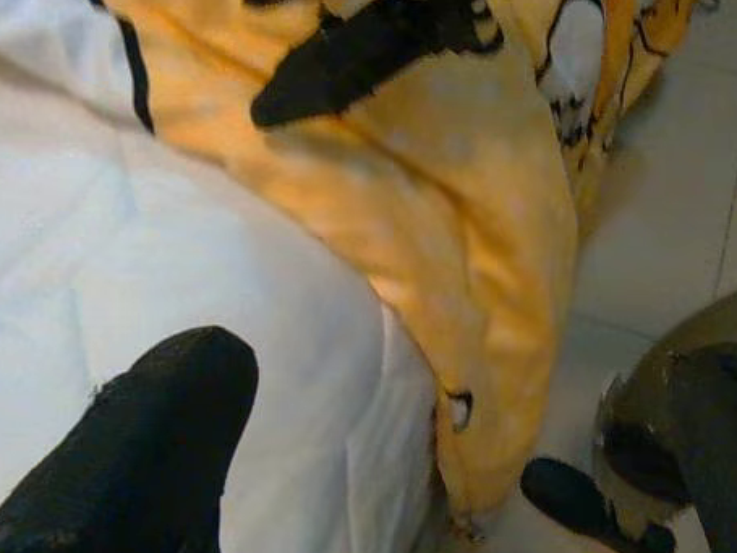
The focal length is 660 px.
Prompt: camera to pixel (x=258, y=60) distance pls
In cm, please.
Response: 28.5

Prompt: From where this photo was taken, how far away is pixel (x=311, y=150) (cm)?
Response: 28.2

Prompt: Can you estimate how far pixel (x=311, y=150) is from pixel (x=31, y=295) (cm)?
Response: 12.2

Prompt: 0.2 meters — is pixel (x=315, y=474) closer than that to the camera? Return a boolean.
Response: false

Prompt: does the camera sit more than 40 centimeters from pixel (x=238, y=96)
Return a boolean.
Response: false

